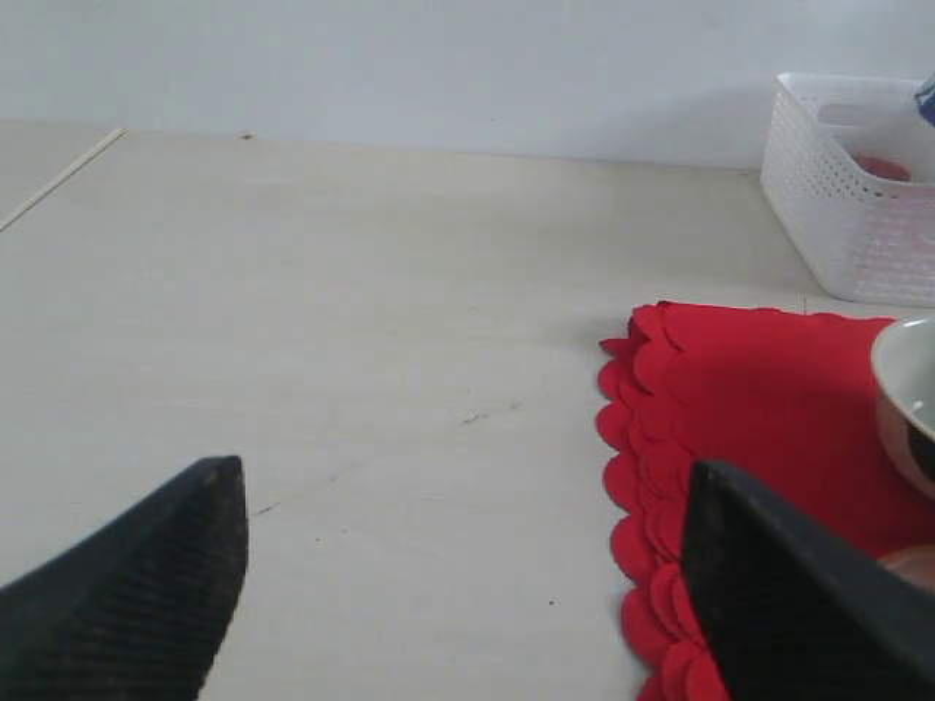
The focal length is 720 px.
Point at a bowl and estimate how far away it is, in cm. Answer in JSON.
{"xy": [903, 346], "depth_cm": 32.6}
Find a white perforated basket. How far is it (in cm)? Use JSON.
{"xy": [862, 227], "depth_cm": 41.7}
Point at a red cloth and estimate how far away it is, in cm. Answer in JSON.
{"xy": [764, 390], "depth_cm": 35.0}
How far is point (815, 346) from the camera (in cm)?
37.3
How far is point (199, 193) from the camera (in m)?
0.533
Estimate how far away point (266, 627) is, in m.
0.258
